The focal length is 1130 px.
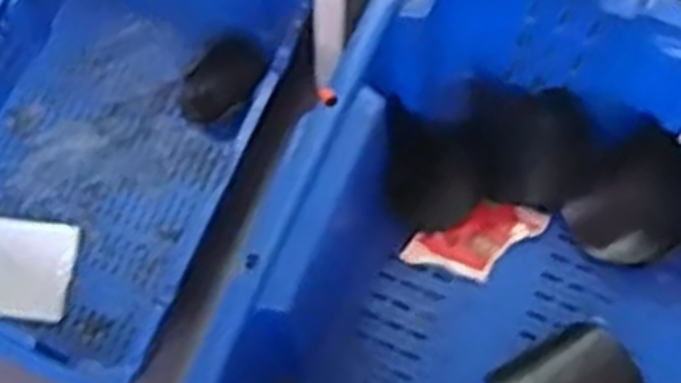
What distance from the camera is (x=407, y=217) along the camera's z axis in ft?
2.978

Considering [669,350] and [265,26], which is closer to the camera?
[669,350]

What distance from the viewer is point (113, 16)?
1815 millimetres

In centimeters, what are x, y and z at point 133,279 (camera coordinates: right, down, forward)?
(-31.2, 13.3, 169.9)

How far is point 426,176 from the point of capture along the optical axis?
91.2 cm

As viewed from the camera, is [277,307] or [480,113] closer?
[277,307]

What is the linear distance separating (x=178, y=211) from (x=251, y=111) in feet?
0.678

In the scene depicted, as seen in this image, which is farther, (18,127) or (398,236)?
(18,127)

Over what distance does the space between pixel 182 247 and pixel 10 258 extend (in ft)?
0.867

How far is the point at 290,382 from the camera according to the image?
2.808ft

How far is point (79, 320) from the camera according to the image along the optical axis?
1.695 meters

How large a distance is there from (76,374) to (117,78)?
0.519 meters

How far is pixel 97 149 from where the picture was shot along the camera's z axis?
178.6 centimetres

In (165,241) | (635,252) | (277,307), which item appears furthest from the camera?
(165,241)

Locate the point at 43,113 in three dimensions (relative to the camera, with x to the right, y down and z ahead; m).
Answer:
(-0.475, -0.125, 1.782)

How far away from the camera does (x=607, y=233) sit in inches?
33.26

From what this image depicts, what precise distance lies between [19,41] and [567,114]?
1119 millimetres

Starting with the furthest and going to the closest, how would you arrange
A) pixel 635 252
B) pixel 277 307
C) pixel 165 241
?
pixel 165 241
pixel 635 252
pixel 277 307

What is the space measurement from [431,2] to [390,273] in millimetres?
220

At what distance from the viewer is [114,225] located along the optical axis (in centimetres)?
172.7

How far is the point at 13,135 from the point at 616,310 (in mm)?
1170

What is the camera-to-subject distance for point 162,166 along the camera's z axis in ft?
5.777

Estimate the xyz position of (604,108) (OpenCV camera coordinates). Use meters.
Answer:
(0.196, -0.062, 0.855)
